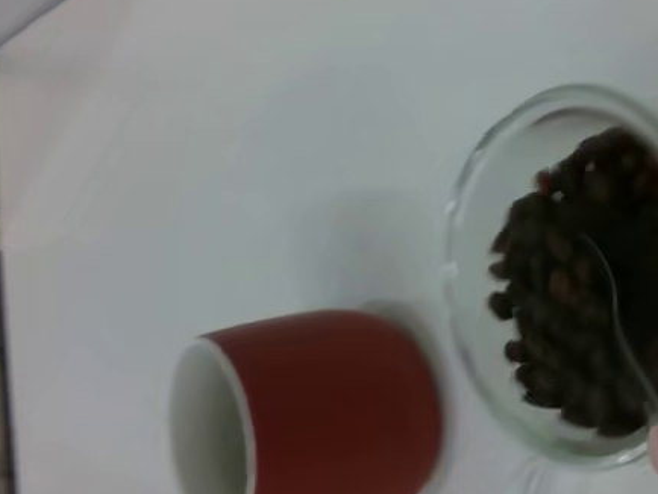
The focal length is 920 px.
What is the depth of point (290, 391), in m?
0.335
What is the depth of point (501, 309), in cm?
24.9
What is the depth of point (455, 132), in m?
0.363
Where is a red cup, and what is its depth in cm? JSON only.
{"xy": [305, 422], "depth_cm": 33.4}
